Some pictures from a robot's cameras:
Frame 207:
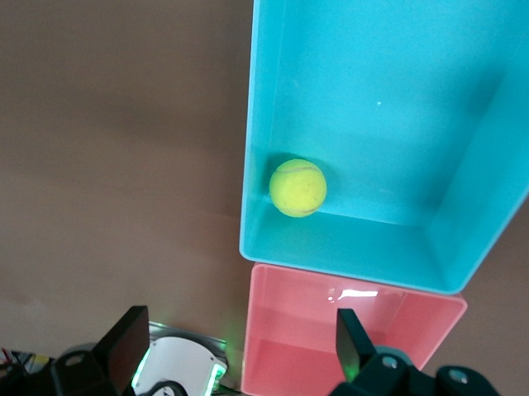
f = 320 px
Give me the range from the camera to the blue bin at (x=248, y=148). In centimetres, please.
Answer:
28.1
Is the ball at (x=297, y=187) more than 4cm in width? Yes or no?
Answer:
yes
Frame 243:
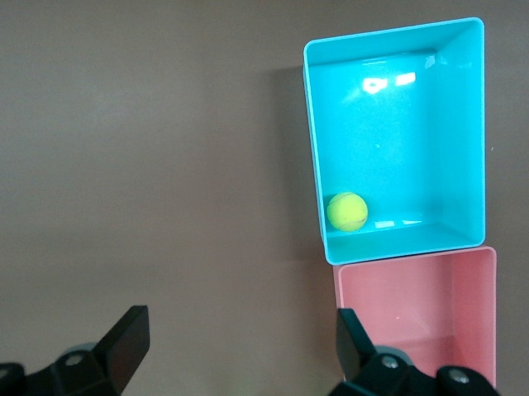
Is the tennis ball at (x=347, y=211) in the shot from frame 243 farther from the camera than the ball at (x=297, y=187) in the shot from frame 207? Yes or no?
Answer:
yes
